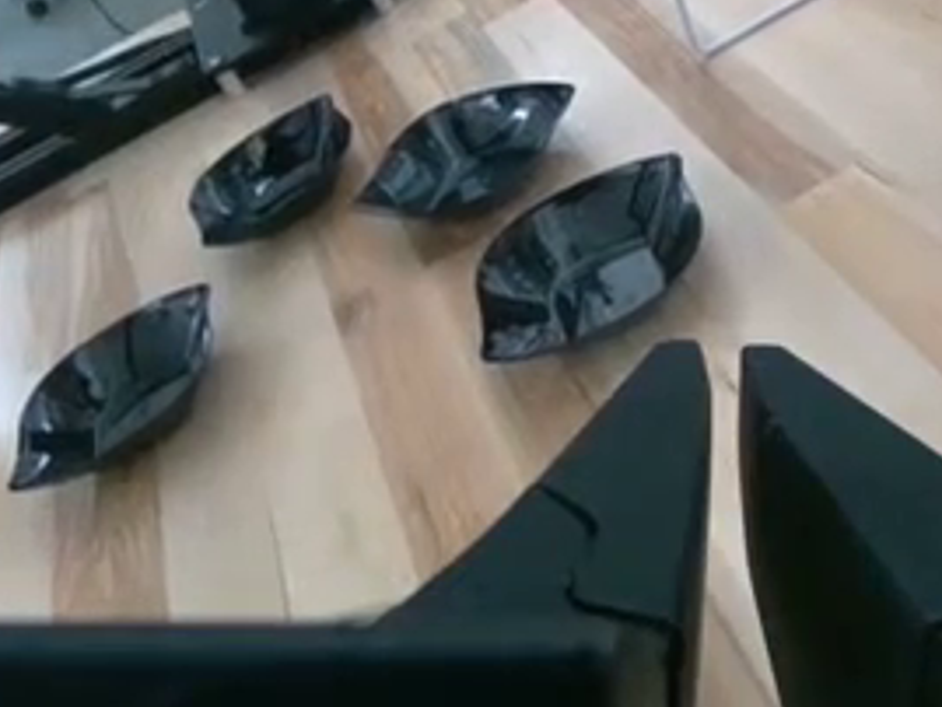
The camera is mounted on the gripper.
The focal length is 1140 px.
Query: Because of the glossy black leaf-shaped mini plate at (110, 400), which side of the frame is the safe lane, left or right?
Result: right
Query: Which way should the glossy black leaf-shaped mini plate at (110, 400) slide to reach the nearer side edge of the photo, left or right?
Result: left
